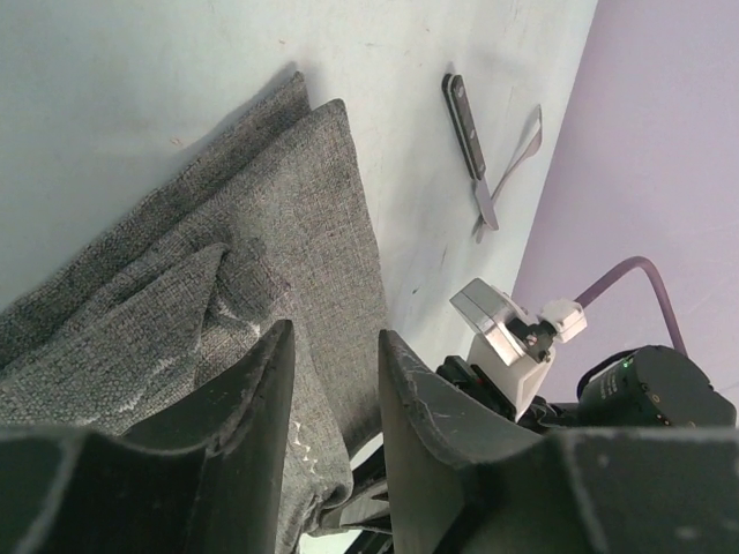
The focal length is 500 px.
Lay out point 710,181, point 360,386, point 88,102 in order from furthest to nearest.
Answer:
point 710,181, point 360,386, point 88,102

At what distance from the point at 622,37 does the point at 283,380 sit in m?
0.672

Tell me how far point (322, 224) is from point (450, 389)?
0.389 ft

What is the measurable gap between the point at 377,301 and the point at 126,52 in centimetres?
16.1

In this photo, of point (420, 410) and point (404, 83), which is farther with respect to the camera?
point (404, 83)

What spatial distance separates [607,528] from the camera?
0.031m

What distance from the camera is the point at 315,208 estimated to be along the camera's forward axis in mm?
194

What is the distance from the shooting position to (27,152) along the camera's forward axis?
111 mm

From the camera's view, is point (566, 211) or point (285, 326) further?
point (566, 211)

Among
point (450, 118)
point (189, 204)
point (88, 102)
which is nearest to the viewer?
point (88, 102)

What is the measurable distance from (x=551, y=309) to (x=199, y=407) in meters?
0.232

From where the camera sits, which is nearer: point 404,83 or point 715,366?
point 404,83

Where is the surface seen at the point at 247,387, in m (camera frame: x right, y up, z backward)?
(-0.023, -0.021, -0.093)

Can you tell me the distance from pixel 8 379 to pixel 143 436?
2.34 inches

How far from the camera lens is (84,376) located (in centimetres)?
11.7

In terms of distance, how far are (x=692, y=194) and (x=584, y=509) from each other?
27.73 inches

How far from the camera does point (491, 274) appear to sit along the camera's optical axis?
0.570 m

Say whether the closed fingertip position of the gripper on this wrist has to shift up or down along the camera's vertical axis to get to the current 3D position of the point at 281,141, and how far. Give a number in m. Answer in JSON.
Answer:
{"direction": "up", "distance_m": 0.066}

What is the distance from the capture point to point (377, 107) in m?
0.238

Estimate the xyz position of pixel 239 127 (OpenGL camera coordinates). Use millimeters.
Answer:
(-43, 50, -163)

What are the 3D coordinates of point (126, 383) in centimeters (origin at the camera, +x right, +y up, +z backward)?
(-6.4, -2.8, -12.7)

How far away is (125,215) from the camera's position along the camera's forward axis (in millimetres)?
139

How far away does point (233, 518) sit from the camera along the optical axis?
0.064m

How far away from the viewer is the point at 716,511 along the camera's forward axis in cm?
3.2

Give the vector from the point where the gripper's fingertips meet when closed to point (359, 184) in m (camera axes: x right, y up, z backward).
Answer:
(0.006, 0.057, -0.058)

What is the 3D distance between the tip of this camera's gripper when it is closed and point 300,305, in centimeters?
6.8

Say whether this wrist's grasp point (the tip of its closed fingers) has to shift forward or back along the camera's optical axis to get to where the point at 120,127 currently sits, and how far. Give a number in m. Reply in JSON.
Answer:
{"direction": "back", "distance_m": 0.020}
